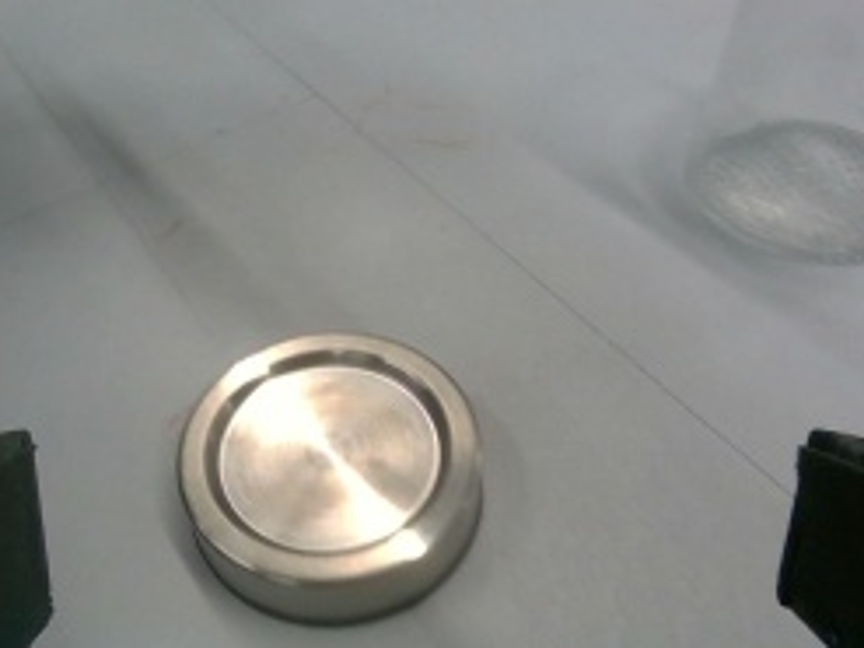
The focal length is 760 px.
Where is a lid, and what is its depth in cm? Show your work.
Position in the image: (330, 457)
Endpoints: (183, 479), (477, 479)
Apparent size = 477 − 183 = 294 px
Physical size ≈ 6.8 cm
Distance = focal length × physical size / apparent size = 760 × 6.8 / 294 = 17.6 cm
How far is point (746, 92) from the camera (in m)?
0.224
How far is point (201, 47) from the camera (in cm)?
32.9
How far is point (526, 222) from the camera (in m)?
0.248
